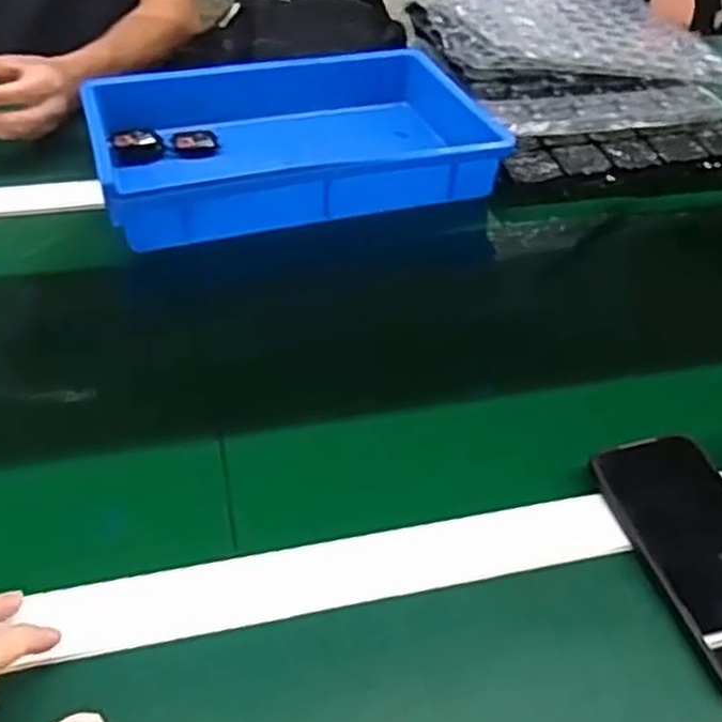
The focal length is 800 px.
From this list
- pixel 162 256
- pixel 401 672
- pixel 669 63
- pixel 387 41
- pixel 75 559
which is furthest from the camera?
pixel 162 256

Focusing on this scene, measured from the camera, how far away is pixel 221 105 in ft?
2.743

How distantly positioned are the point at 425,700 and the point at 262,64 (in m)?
0.674

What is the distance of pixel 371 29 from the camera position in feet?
2.976

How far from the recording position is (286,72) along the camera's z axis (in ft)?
2.828

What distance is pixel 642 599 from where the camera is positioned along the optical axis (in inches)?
18.26

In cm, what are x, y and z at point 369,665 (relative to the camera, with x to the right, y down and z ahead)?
(0.4, 15.5, 42.0)

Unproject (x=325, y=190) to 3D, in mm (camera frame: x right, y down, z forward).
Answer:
(-31, -152, 705)

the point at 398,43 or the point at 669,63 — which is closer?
the point at 669,63

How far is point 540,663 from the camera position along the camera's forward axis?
16.99 inches

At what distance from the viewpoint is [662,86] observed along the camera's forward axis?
88.3 centimetres

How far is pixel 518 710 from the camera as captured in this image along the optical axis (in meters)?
0.415

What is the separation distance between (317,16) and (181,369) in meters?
0.516

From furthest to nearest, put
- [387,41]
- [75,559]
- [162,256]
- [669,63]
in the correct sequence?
[162,256] → [387,41] → [669,63] → [75,559]

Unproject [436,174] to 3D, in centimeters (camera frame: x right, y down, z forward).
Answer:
(7.1, -17.4, 73.4)

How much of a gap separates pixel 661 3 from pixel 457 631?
4.471 ft

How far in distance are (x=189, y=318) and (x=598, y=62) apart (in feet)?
1.991

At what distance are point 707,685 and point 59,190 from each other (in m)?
0.828

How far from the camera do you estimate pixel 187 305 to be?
1.076 meters

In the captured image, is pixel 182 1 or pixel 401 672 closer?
pixel 401 672

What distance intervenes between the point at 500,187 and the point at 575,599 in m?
0.440

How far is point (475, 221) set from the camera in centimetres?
81.8
